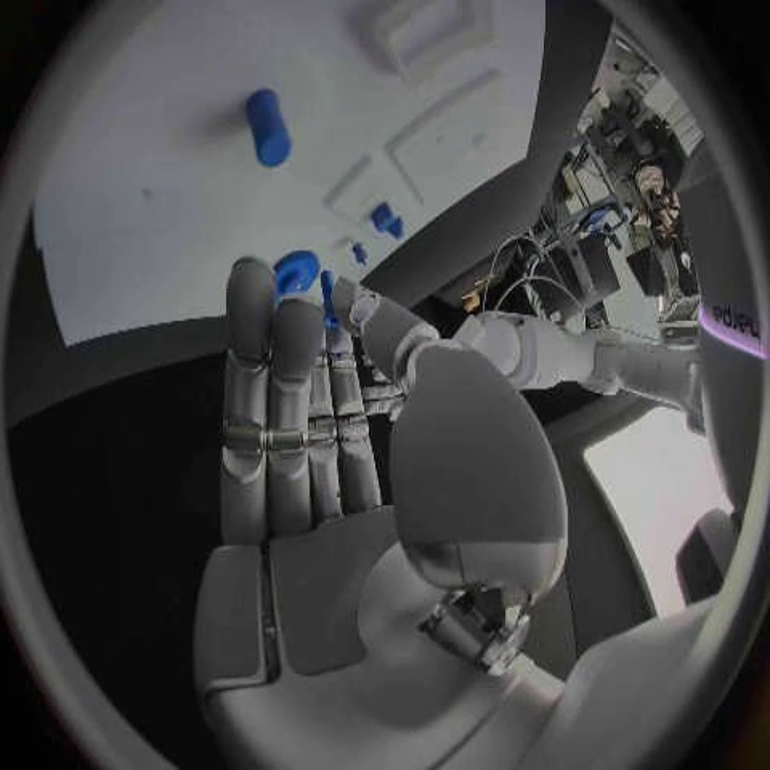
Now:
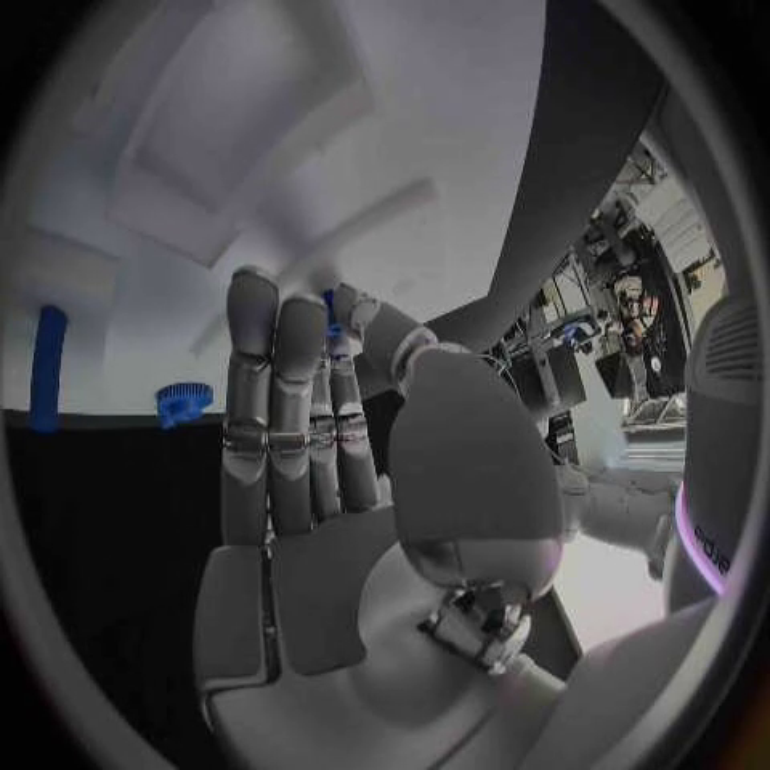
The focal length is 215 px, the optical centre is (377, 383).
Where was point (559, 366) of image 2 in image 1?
[590, 256]
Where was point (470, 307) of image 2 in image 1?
[512, 172]
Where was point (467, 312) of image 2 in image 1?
[510, 177]
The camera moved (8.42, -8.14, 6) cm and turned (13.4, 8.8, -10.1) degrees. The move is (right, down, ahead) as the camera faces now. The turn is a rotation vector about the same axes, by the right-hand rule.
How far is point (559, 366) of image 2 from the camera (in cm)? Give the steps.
Match in image 1: (590, 256)
Lens distortion: too large to triangulate
Depth by eye ≈ 98.8 cm
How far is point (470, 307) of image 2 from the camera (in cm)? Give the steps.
Match in image 1: (512, 172)
Lens distortion: too large to triangulate
Depth by eye ≈ 24.5 cm
